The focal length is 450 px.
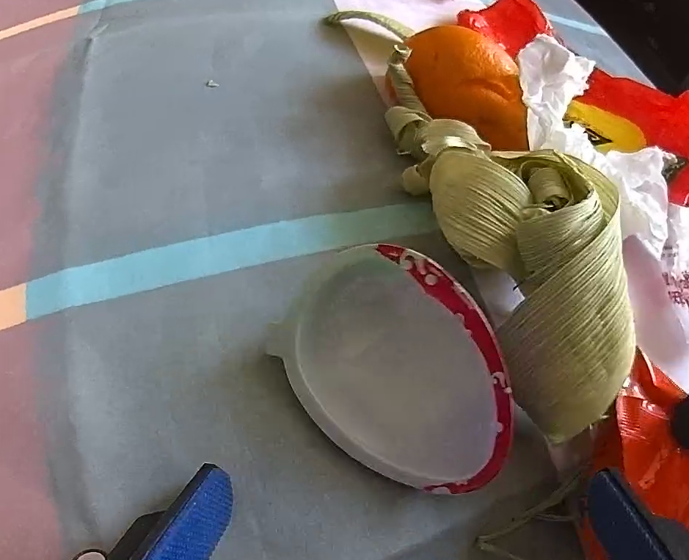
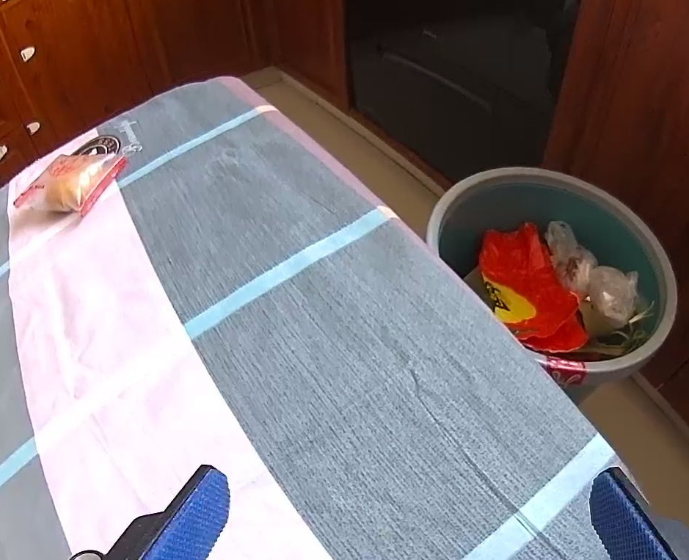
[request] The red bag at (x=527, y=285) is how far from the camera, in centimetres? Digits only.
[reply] 41.5
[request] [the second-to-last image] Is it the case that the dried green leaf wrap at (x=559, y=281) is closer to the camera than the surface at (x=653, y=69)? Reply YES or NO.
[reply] YES
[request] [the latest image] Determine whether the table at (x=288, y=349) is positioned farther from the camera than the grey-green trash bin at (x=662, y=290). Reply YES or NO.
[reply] NO
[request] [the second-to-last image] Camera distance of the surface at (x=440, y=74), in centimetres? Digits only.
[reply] 17.4
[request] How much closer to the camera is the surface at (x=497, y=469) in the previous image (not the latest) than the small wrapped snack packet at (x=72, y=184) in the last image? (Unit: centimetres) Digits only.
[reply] 25.5
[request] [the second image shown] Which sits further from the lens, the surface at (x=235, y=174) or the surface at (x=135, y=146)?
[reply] surface at (x=135, y=146)
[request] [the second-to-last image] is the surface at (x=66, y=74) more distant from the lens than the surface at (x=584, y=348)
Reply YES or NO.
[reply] YES
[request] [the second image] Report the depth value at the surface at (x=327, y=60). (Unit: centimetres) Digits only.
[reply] 109.9
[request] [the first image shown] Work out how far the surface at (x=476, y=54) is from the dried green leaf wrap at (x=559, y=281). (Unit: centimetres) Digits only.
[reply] 11.2
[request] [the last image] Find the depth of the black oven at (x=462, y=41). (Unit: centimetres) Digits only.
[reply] 66.9
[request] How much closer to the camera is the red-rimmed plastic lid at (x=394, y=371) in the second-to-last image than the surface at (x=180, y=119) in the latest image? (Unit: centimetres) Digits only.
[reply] 33.7
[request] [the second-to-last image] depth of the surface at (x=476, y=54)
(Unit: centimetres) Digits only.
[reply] 16.9
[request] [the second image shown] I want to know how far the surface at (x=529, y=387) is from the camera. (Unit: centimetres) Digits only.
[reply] 22.8
